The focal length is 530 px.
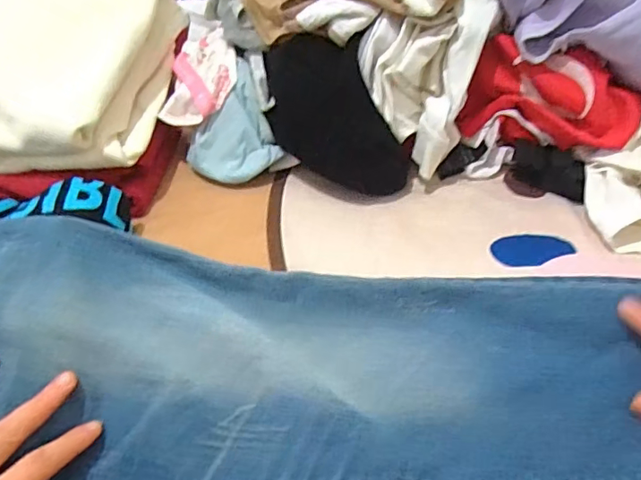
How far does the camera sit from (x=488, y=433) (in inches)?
14.16

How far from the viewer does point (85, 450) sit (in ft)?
1.163

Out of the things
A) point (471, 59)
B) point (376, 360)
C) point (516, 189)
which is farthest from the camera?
point (516, 189)

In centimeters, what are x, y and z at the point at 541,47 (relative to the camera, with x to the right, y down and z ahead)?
(20.0, -17.4, 47.9)

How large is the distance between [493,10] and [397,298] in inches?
10.93

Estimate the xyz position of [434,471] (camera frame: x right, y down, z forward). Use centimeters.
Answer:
(7.4, 14.9, 34.0)

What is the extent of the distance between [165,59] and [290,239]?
0.274 m

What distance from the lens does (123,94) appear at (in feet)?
1.750

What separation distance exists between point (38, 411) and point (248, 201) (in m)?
0.277

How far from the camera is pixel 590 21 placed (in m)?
0.443

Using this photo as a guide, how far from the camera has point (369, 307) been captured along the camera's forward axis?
42.6 centimetres

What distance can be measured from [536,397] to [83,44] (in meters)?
0.519

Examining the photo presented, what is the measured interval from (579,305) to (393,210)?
0.195 m

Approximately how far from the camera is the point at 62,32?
0.526 metres

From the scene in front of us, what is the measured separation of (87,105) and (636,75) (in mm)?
493

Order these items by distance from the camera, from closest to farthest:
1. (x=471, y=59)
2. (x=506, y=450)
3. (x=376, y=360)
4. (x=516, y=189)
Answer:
(x=506, y=450)
(x=376, y=360)
(x=471, y=59)
(x=516, y=189)

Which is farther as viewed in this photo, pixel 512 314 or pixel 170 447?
pixel 512 314

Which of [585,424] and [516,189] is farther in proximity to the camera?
[516,189]

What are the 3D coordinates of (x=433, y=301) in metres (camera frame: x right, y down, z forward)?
(0.091, 0.049, 0.424)

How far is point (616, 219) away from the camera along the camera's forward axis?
44.9 centimetres

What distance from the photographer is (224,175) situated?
556 millimetres

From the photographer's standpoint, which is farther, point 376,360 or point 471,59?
point 471,59

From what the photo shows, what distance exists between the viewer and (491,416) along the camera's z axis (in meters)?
0.368
